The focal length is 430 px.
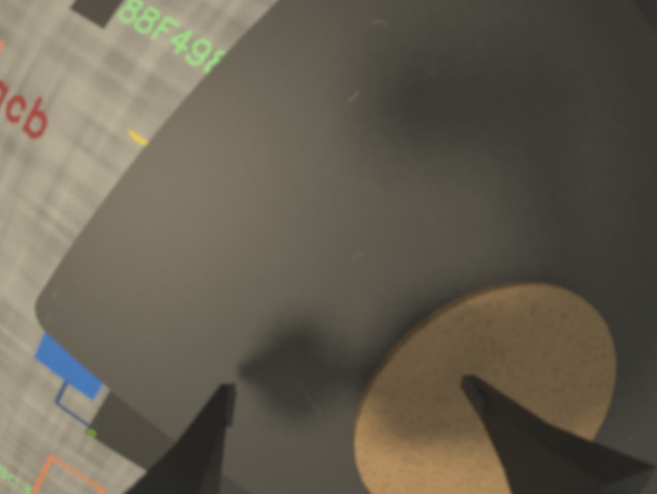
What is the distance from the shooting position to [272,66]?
0.344 feet

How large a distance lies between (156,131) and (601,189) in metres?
0.135

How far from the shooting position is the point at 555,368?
5.04 inches

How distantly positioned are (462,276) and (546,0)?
0.288 feet

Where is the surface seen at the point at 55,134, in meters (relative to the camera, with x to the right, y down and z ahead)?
(-0.078, -0.033, 0.104)

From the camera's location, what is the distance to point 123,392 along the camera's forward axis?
0.405 feet

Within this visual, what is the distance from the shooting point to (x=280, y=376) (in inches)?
4.93

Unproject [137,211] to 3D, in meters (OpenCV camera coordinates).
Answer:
(-0.053, -0.010, 0.111)

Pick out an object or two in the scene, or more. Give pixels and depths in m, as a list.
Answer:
- coaster (429, 412): 0.128 m

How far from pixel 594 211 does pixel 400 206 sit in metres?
0.066

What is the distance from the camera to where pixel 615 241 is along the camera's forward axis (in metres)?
0.124

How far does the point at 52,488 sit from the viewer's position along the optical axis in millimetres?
133

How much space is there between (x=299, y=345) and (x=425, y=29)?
0.096 metres

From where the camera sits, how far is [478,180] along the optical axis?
116 mm

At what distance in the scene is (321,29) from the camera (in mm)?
103
